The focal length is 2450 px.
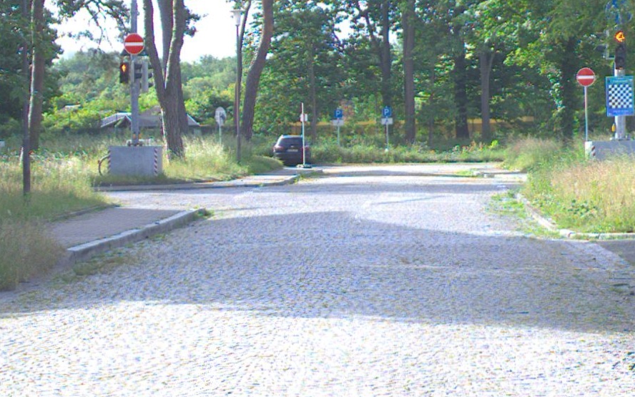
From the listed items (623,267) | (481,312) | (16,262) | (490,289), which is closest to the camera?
(481,312)

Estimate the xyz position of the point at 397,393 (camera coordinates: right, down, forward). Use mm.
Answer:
(464, 1129, 14310)

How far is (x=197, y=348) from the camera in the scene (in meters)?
17.3

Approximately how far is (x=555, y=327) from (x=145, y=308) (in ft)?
13.7

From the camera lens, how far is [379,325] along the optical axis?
62.0 feet

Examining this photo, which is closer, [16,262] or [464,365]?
[464,365]

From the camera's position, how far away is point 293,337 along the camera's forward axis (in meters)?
17.9

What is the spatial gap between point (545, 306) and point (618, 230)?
44.9 ft

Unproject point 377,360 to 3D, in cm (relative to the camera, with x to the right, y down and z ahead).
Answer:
(39, 106, 1613)

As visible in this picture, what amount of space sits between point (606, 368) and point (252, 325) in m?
4.71

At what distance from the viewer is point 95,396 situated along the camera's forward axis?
47.6 feet

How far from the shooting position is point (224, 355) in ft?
54.6

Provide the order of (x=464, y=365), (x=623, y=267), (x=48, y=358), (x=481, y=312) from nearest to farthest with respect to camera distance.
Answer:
(x=464, y=365), (x=48, y=358), (x=481, y=312), (x=623, y=267)

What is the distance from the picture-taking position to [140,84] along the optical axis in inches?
2766

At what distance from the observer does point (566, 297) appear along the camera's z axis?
2259cm

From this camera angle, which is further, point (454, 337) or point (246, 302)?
point (246, 302)

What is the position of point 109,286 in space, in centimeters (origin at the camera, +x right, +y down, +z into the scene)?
(-211, 89, 2514)

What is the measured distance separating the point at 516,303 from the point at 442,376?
6301 mm

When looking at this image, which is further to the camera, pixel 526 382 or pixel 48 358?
pixel 48 358

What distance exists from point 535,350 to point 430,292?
5.89 m

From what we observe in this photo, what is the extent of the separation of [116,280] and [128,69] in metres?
47.1

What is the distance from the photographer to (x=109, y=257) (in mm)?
30317

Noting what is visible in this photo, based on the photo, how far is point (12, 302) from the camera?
941 inches
